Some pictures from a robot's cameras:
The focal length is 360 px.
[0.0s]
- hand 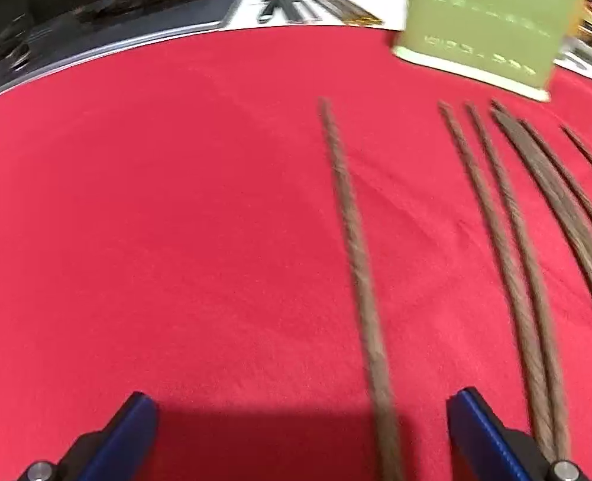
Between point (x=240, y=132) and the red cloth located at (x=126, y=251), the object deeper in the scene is point (x=240, y=132).
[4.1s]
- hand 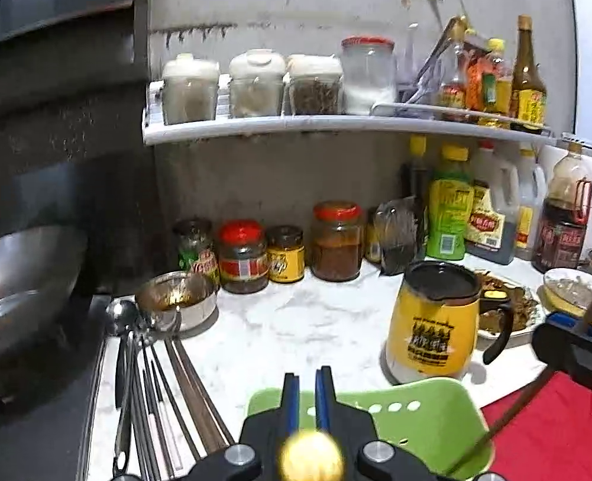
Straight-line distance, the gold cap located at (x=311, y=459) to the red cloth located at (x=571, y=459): 15.0 inches.
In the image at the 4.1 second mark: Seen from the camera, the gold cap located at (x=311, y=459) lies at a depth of 2.8 inches.
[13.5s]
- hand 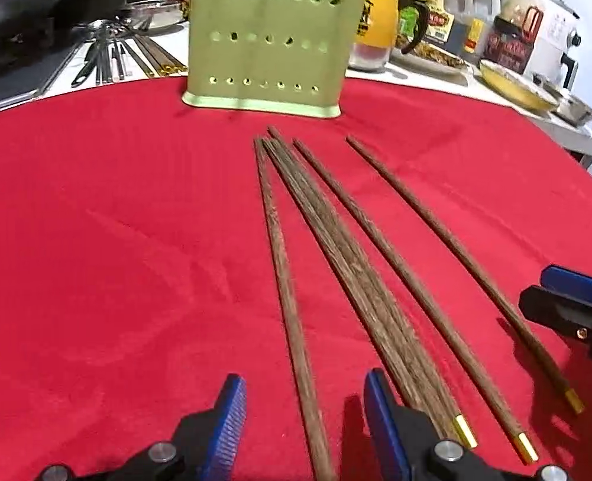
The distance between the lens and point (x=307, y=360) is 5.6 inches.
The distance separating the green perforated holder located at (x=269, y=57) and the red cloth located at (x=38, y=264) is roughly 9.0 inches.
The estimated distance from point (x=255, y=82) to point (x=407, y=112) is 6.8 inches.
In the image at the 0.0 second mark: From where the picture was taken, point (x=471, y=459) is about 3.2 inches away.
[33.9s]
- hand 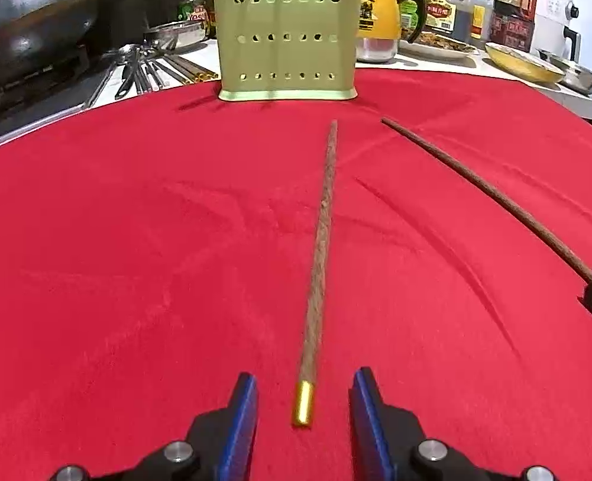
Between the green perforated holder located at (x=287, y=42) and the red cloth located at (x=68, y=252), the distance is 10.5 inches.
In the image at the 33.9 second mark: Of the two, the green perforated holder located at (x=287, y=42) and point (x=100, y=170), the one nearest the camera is point (x=100, y=170).
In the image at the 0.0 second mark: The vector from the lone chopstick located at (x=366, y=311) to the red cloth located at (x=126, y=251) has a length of 4.3 inches.
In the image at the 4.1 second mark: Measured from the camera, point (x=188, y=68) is 17.4 inches away.
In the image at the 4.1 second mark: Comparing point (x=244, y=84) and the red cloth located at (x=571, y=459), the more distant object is point (x=244, y=84).
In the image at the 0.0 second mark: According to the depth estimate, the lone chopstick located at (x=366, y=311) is 5.2 inches from the camera.
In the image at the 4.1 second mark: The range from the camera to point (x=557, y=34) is 28.0 inches.
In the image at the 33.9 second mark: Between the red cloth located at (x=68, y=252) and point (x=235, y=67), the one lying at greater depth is point (x=235, y=67).
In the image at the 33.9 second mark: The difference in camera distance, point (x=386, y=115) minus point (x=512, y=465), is 9.0 inches.
